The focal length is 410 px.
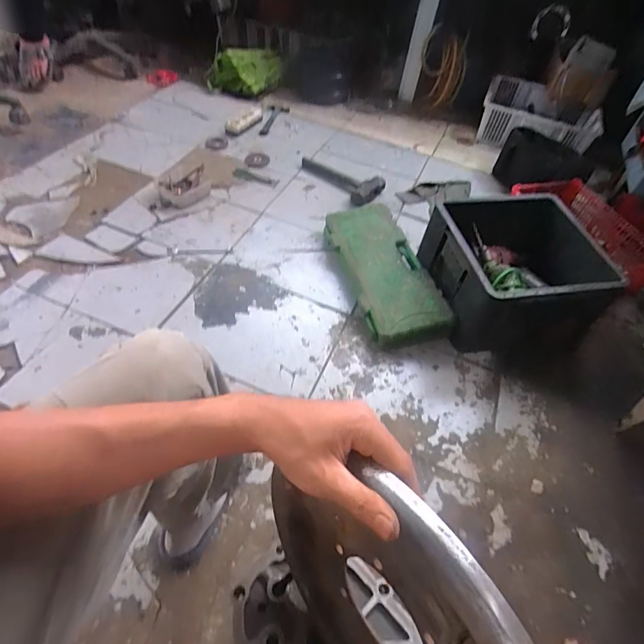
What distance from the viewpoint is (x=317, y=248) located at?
1234 mm

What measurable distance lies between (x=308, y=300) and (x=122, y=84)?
1.30 metres

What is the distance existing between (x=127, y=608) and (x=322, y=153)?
4.759 feet

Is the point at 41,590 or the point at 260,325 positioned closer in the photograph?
the point at 41,590

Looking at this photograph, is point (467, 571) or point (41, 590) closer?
point (467, 571)

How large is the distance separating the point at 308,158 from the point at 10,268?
1.03m

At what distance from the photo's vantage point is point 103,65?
169.0 cm

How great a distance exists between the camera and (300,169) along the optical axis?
153.7 centimetres

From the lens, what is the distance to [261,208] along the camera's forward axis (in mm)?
1351

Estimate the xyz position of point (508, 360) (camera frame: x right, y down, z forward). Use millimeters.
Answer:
(466, 95, 1017)

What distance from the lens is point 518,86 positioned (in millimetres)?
1755

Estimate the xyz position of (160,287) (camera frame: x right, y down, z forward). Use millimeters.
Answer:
(-426, -91, 1076)

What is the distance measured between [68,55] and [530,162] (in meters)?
1.98

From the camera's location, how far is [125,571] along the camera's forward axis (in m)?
0.68

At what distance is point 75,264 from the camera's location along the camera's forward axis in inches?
42.72

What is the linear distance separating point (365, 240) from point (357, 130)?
72.2 centimetres

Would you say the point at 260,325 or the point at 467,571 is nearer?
the point at 467,571

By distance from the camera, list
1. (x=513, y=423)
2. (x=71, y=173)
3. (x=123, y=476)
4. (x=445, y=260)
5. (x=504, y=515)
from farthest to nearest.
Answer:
1. (x=71, y=173)
2. (x=445, y=260)
3. (x=513, y=423)
4. (x=504, y=515)
5. (x=123, y=476)

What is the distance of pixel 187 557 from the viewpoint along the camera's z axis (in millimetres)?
690

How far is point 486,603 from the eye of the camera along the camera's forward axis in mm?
225

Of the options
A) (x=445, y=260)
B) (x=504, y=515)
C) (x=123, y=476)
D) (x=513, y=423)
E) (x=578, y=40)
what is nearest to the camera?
(x=123, y=476)

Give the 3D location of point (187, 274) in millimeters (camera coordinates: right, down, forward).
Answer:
(-368, -130, 1111)

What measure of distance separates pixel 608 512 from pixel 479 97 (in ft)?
5.66
